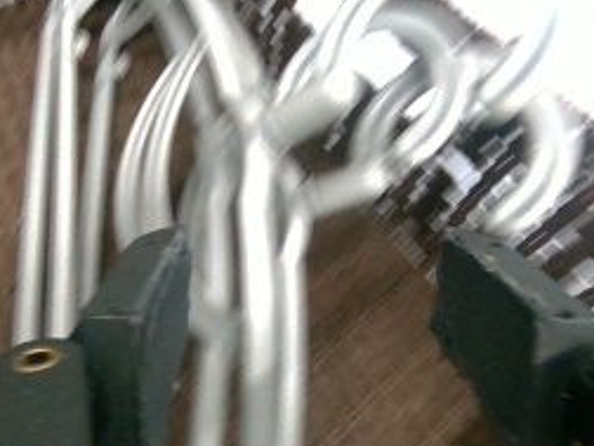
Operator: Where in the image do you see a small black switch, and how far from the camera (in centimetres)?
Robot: This photo doesn't show any small black switch.
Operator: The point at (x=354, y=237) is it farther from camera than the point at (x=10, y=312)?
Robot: Yes
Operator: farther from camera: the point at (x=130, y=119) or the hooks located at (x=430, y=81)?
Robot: It's the point at (x=130, y=119).
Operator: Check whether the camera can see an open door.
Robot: No
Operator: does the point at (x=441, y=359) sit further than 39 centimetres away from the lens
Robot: No
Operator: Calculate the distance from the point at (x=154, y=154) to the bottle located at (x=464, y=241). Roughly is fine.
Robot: There isn't a bottle in this view.
